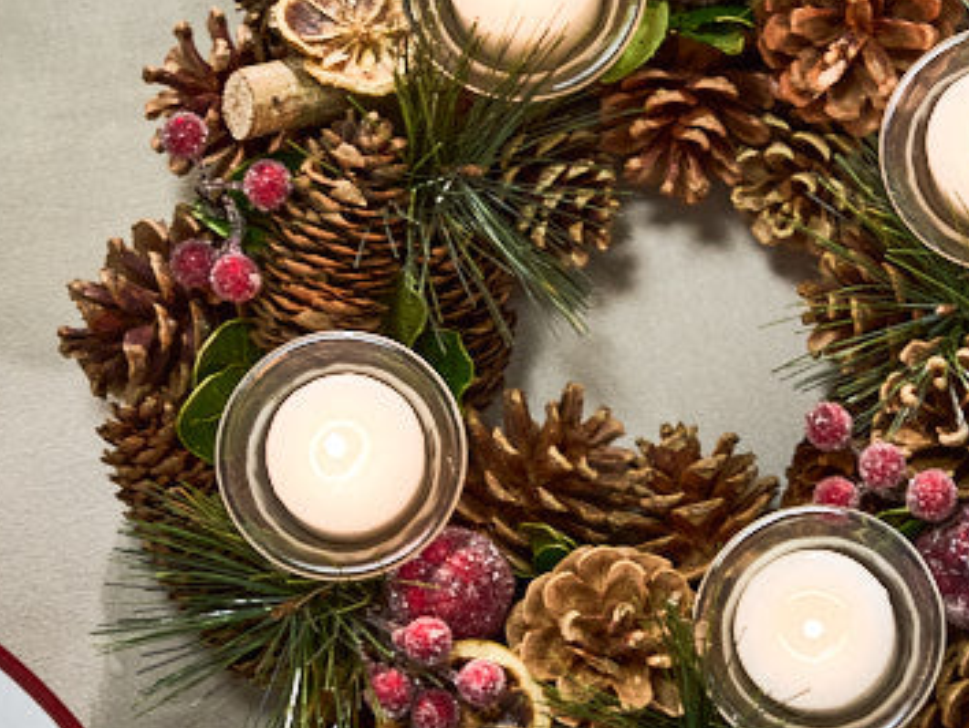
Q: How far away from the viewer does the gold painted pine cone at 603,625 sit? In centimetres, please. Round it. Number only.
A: 72
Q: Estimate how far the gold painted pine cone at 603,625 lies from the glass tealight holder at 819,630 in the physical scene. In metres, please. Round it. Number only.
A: 0.05
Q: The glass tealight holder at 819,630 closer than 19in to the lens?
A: nope
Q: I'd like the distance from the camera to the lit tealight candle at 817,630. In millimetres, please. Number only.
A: 705
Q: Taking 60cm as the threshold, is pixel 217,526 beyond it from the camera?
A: yep
